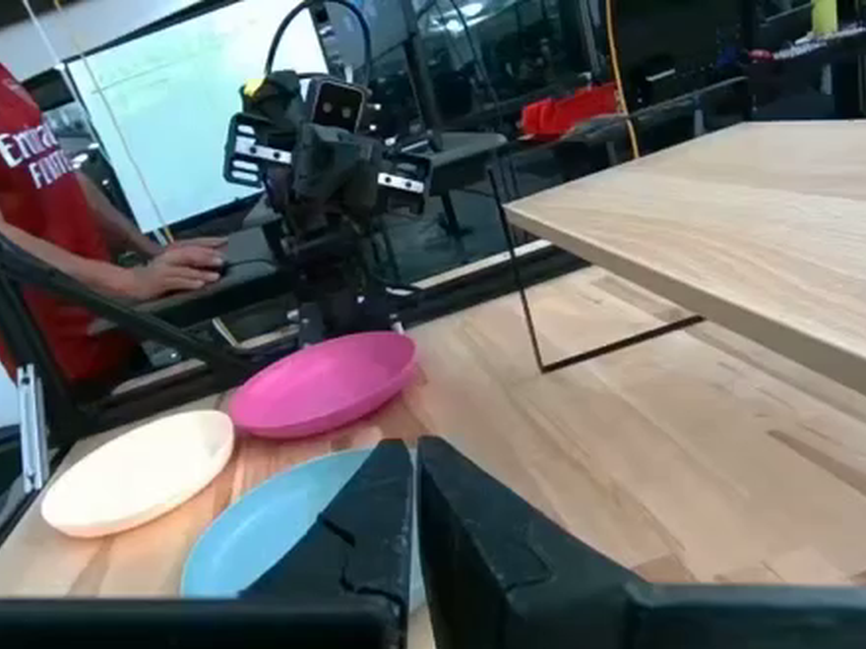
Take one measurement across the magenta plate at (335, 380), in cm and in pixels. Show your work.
True size ≈ 18.7 cm
Edges: (236, 422), (415, 350)
Size in the image = √((415 - 236)² + (422 - 350)²) = 193 px
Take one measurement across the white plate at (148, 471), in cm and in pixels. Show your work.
True size ≈ 17.8 cm
Edges: (48, 521), (233, 429)
Size in the image = √((233 - 48)² + (521 - 429)²) = 207 px
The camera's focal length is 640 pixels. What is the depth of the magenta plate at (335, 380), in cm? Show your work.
Depth = focal length × true size / size in the image = 640 × 18.7 / 193 = 62.0 cm
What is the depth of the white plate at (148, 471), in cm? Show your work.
Depth = focal length × true size / size in the image = 640 × 17.8 / 207 = 55.0 cm
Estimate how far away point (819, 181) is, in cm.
30.7
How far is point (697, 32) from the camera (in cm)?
211.6
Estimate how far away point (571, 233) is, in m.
0.36
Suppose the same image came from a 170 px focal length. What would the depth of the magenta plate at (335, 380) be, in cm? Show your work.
Depth = focal length × true size / size in the image = 170 × 18.7 / 193 = 16.5 cm
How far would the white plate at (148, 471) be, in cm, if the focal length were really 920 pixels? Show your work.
Depth = focal length × true size / size in the image = 920 × 17.8 / 207 = 79.1 cm
